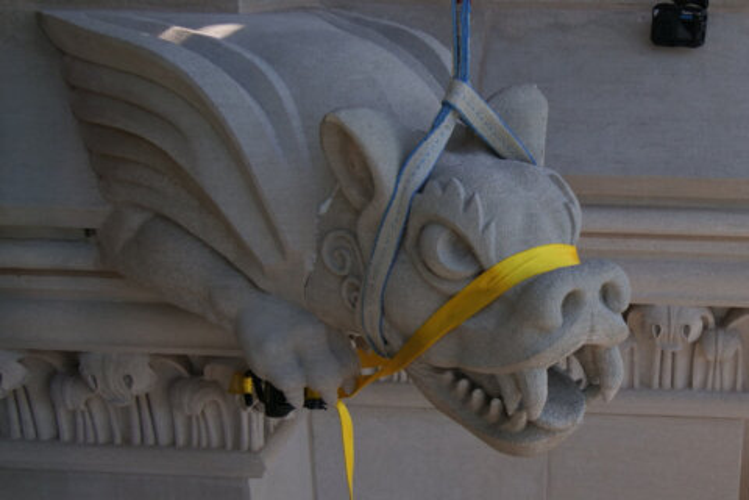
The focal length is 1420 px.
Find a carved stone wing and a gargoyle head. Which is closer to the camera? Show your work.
Carved stone wing: pixel (192, 135), depth: about 277.0 cm
Gargoyle head: pixel (465, 246), depth: about 245.9 cm
Depths: 245.9 < 277.0
Closer: gargoyle head
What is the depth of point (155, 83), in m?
2.823
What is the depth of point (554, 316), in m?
2.388
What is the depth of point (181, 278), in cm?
286.4
